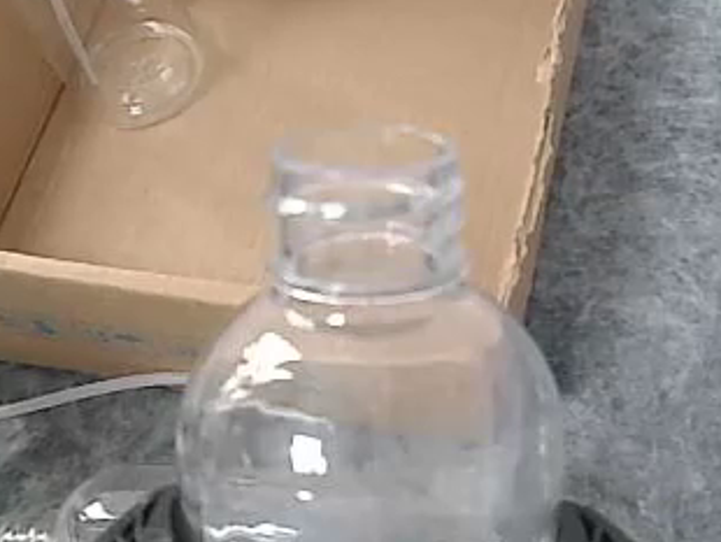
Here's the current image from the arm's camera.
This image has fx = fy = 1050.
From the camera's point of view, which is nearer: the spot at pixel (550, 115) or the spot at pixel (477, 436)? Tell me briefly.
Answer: Looks like the spot at pixel (477, 436).
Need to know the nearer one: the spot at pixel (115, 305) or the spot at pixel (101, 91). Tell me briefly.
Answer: Closer: the spot at pixel (115, 305)
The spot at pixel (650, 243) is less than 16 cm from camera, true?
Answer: No
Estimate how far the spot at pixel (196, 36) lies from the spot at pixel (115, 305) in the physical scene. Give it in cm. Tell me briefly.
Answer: About 12.7 cm apart.
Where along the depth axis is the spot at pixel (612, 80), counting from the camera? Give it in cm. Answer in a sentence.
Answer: That's 28.9 cm.
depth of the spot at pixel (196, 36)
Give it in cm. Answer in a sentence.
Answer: The spot at pixel (196, 36) sits about 33.0 cm away.
